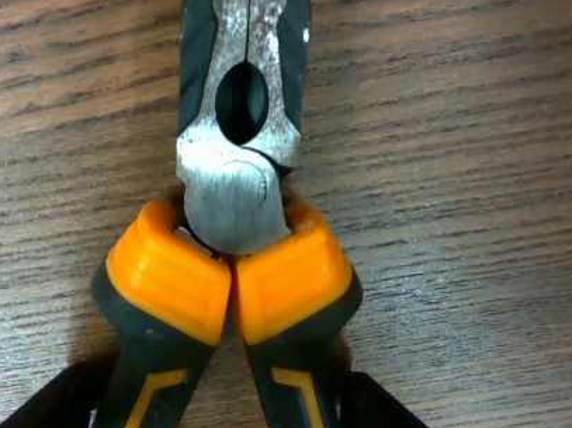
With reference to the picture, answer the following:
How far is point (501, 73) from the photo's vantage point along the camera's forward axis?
0.270 feet

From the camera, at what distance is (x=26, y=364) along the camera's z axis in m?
0.086

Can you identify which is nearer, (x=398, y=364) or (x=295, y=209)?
(x=295, y=209)

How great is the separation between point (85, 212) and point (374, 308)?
6.0 centimetres

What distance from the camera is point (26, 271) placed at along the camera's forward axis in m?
0.079

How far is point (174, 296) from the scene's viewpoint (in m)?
0.067

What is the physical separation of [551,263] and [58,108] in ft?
0.319

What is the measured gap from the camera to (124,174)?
76 mm

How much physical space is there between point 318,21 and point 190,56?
22 mm

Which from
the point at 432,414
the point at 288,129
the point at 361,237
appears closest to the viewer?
the point at 288,129

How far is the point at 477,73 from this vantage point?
0.081 m

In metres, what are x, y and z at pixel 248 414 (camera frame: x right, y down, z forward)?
(-0.009, 0.045, 0.100)

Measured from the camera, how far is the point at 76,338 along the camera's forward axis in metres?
0.086

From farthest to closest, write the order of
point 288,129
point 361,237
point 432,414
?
point 432,414 > point 361,237 > point 288,129

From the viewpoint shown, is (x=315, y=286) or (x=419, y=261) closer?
(x=315, y=286)

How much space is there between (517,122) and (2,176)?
0.295 ft

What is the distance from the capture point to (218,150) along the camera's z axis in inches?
2.60

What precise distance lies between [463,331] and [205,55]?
7.7 cm

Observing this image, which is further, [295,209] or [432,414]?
[432,414]

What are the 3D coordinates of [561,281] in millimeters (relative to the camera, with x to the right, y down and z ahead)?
(55, 14, 101)

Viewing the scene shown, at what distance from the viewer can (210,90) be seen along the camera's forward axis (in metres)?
0.064

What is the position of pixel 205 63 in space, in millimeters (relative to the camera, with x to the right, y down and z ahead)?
(-11, -21, 64)
